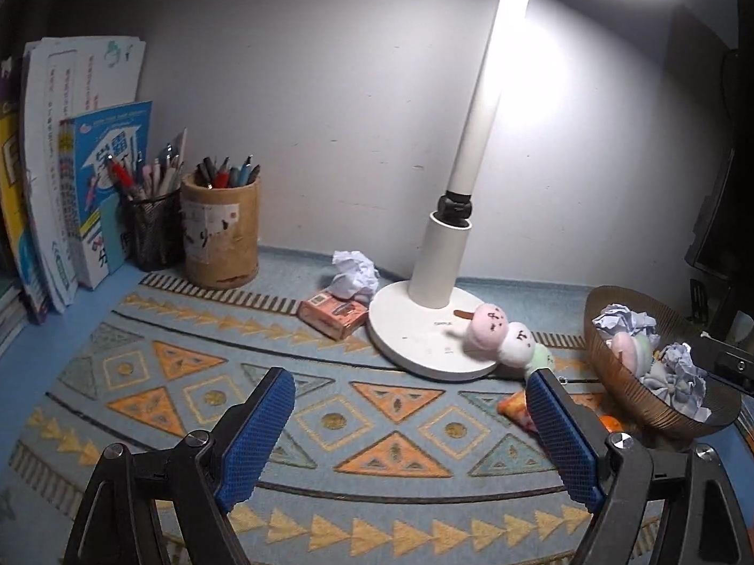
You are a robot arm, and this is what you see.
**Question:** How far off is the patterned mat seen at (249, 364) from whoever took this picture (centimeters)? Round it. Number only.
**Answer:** 26

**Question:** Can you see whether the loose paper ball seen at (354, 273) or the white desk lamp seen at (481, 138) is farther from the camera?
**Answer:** loose paper ball

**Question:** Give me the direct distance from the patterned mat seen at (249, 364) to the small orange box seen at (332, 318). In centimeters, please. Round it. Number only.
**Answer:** 9

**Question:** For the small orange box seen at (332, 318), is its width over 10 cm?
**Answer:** No.

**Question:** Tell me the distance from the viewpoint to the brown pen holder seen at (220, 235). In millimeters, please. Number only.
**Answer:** 305

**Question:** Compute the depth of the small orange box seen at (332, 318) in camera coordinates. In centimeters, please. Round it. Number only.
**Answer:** 31

